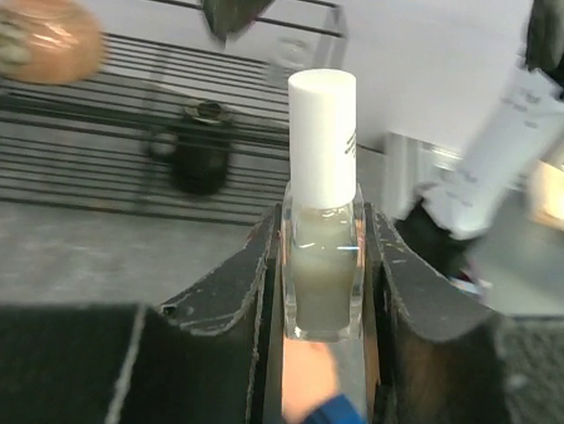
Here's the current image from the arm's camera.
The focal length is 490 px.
is the polish bottle over 40 mm wide
(yes/no)
Answer:
No.
Do you know how wide the white cap is?
Answer:
Approx. 15 mm.
Please estimate the real-world length of the white cap, taking its longest visible dimension.
Answer:
Approx. 33 mm.
Report the longest visible dimension of the polish bottle.
Answer:
Approx. 68 mm.
